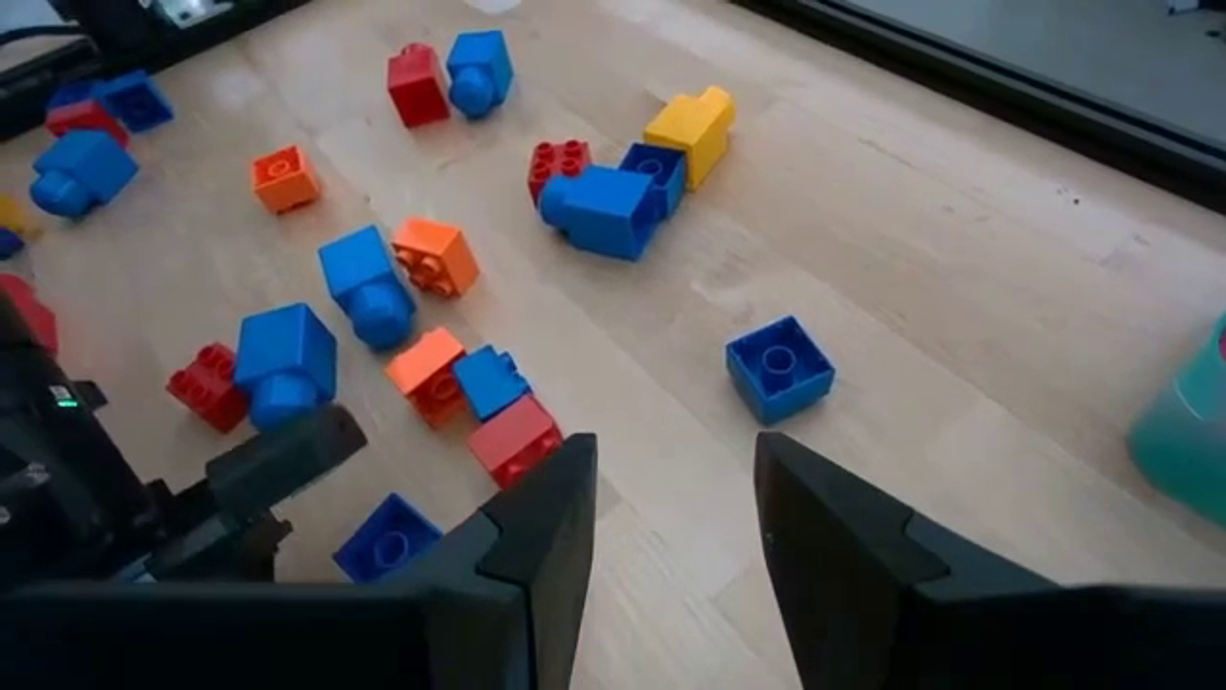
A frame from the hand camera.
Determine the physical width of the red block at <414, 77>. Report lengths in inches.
1.4 in wide.
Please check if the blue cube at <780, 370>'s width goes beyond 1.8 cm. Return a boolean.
true
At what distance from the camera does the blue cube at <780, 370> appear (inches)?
9.8 in.
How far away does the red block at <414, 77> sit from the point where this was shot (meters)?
0.398 m or so.
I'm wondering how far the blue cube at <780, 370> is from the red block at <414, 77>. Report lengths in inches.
They're about 12.1 in apart.
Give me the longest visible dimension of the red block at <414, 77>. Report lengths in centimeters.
Best guess, 5.5 cm.
